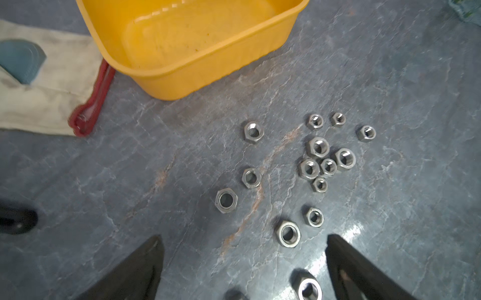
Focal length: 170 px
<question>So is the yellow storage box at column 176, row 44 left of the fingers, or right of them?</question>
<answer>Easy: left.</answer>
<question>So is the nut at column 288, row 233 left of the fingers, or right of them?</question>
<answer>Easy: right.</answer>
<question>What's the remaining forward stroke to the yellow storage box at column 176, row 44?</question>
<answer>Roughly 22cm ahead of the tips.</answer>
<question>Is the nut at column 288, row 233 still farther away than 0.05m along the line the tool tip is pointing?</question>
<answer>yes</answer>
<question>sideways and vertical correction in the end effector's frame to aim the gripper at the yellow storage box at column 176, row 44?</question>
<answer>Move the gripper 9cm to the left and 10cm up.</answer>
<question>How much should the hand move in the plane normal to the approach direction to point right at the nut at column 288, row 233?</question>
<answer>The sideways and vertical offset from the gripper's axis to the nut at column 288, row 233 is 5cm to the right and 8cm down.</answer>
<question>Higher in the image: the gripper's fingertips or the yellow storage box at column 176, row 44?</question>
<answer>The yellow storage box at column 176, row 44 is higher in the image.</answer>
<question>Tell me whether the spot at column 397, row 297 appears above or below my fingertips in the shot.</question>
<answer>The spot at column 397, row 297 appears below the fingertips in the shot.</answer>
